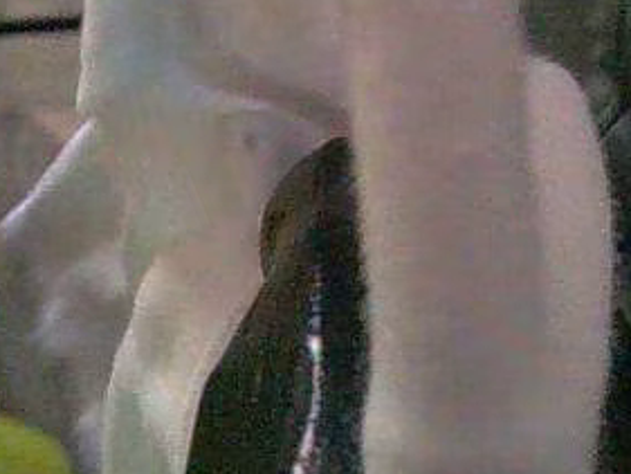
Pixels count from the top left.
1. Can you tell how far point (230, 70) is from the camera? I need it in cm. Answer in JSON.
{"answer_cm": 9.9}
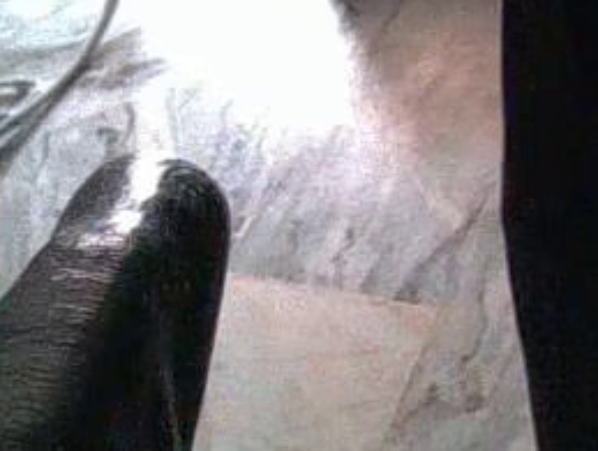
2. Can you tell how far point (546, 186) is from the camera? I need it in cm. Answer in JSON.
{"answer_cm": 34.8}
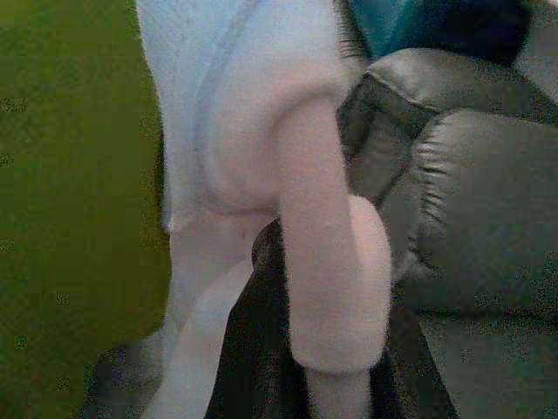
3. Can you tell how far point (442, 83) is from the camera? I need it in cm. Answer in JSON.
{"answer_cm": 50.0}
